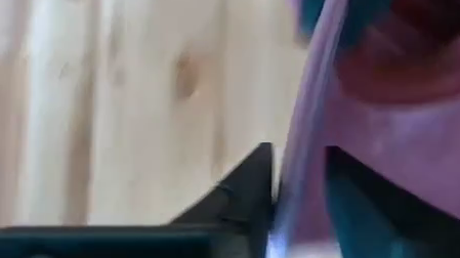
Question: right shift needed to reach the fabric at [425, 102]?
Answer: Yes.

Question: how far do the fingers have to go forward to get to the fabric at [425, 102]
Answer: Approximately 3.1 cm.

